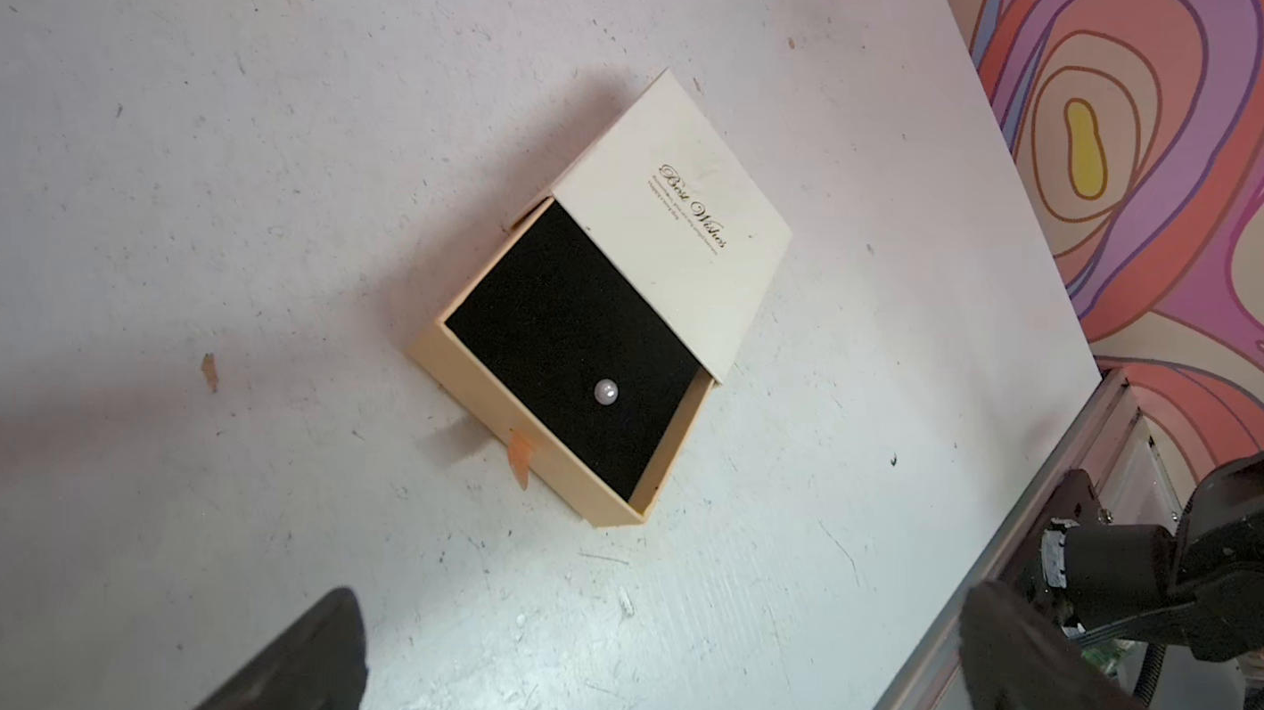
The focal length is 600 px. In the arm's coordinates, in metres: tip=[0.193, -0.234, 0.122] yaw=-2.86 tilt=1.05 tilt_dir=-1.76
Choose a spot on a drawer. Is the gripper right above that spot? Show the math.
Drawer: at (471, 389)
Going straight down, the gripper lands at: (421, 598)
Error right in the picture ~ 0.001 m
Error up in the picture ~ 0.055 m
Picture right, in the arm's axes = (cos(yaw), sin(yaw)) = (cos(-2.86), sin(-2.86)) = (-0.961, -0.278)
Picture up, in the arm's axes = (-sin(yaw), cos(yaw)) = (0.278, -0.961)
Move = error right * picture right + error up * picture up = 0.001 * (-0.961, -0.278) + 0.055 * (0.278, -0.961) = (0.014, -0.053) m
New position = tip + move = (0.193, -0.234) + (0.014, -0.053) = (0.207, -0.287) m
Distance to move = sqrt(0.014**2 + (-0.053)**2) = 0.055 m
Lined up (within 0.02 m)? 0.055 >= 0.02, so no
